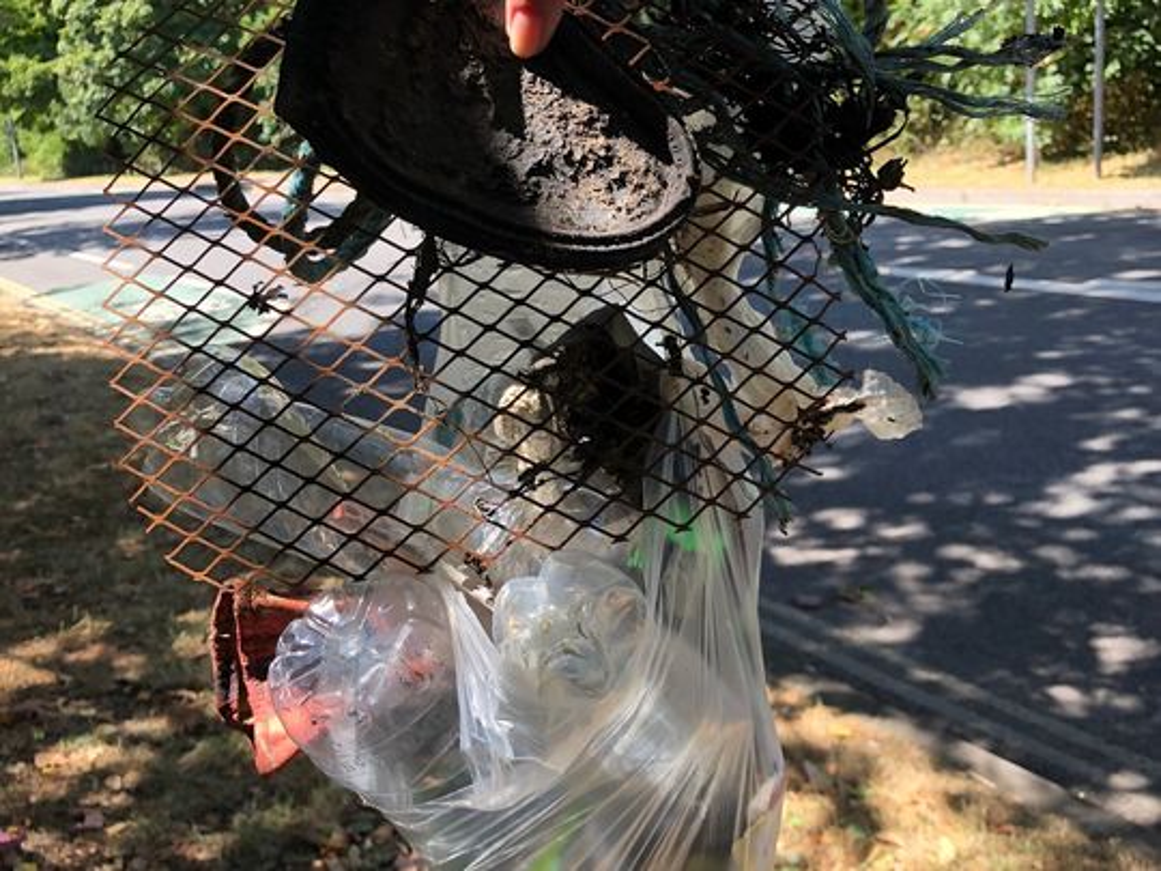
The scene depth at the crushed plastic bottle @ 375,691 is 0.844 metres.
The crushed plastic bottle @ 375,691 has a width of 0.100 metres.
